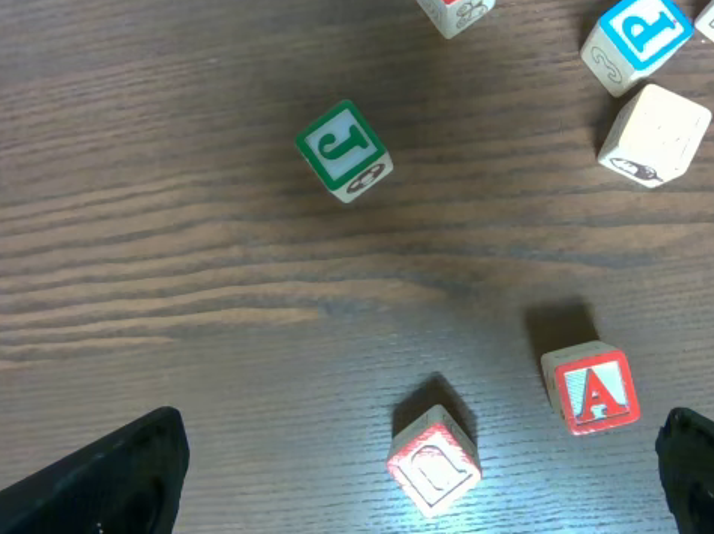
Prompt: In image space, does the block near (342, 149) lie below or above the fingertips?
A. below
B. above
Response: B

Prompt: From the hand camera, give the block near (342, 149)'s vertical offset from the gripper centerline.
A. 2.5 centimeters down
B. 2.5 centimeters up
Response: B

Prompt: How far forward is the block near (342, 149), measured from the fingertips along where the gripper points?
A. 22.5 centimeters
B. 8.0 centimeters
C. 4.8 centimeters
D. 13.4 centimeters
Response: D

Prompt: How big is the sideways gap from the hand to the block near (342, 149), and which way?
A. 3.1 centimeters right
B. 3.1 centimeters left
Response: B

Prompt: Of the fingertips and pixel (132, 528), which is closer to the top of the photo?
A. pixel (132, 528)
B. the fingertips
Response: B

